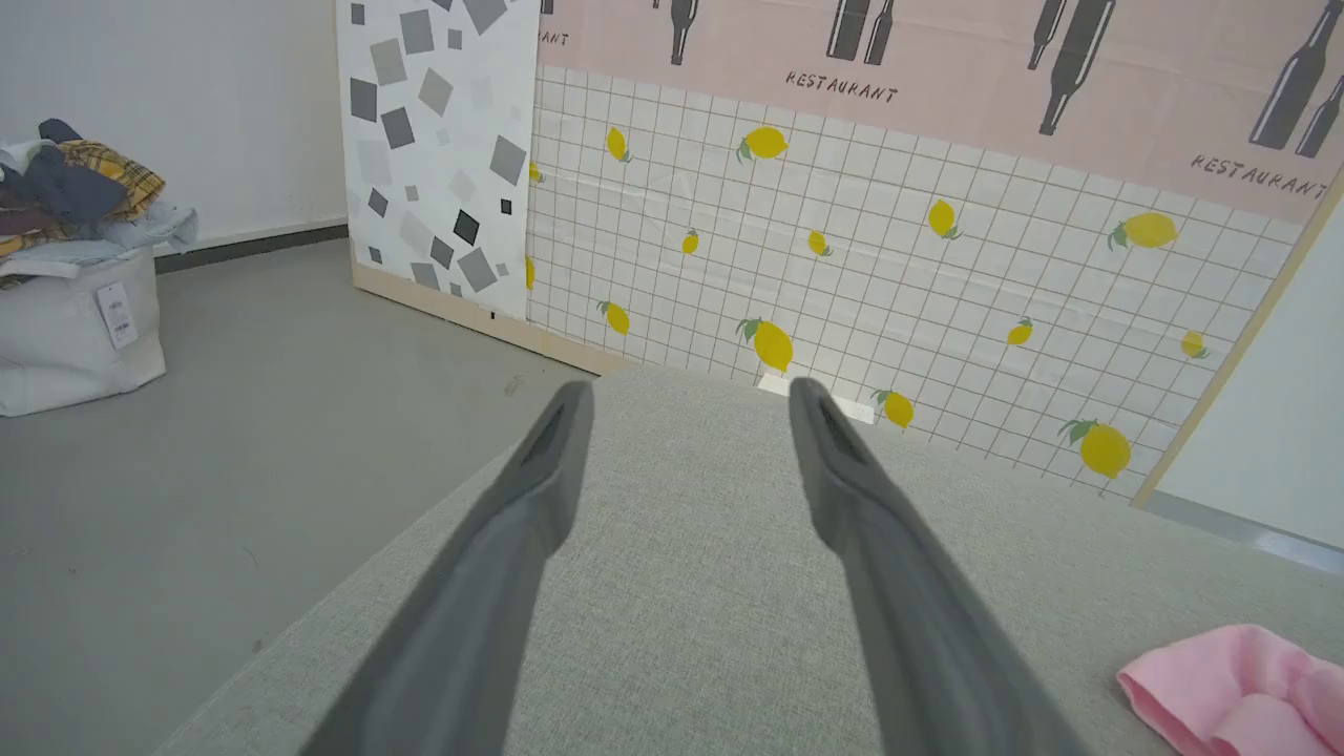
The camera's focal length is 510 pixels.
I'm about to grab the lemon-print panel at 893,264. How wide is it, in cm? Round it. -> 47 cm.
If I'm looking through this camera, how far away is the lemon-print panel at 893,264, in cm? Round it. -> 87 cm.
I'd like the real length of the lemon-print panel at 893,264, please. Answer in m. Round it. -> 1.24 m.
